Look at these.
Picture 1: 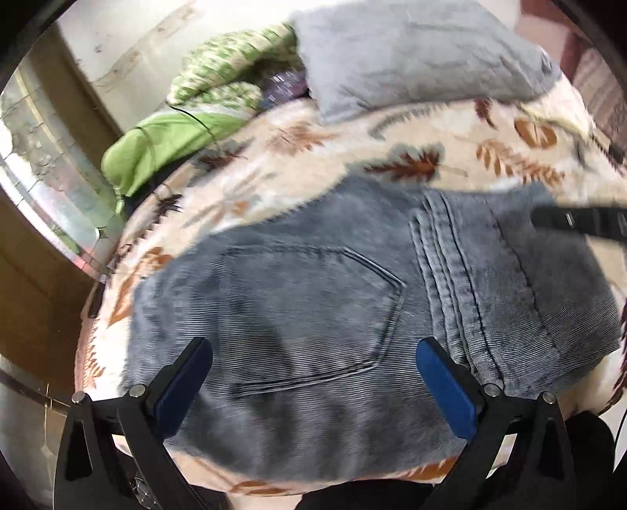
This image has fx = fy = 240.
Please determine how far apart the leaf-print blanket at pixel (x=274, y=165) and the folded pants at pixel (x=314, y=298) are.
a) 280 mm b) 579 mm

a

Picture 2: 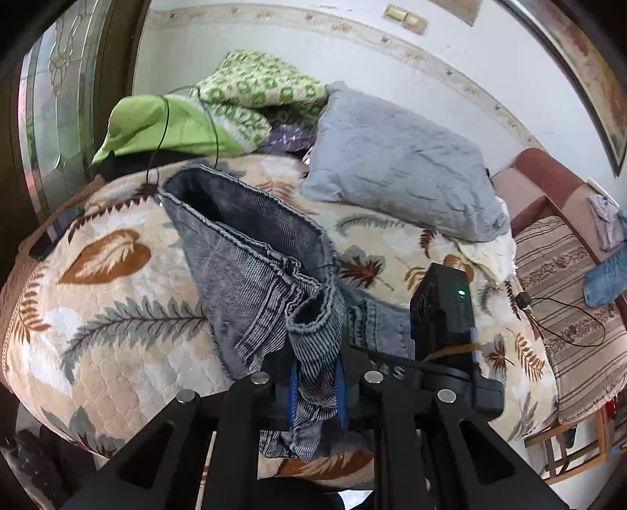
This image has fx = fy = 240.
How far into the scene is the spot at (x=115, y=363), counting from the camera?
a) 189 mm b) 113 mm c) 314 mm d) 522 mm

a

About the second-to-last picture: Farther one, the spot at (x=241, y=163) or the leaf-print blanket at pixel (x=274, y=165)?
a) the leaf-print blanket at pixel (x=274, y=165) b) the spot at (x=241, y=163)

b

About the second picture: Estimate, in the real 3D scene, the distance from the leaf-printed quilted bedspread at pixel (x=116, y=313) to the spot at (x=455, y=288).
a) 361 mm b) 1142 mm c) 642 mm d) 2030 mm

a

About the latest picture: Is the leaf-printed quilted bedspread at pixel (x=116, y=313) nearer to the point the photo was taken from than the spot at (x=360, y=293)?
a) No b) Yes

b

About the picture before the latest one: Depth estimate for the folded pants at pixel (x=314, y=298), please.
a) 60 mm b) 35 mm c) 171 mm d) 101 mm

c

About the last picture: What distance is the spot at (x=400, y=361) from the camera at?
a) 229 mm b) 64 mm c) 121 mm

c

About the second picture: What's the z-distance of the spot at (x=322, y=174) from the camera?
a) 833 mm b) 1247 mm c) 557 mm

c

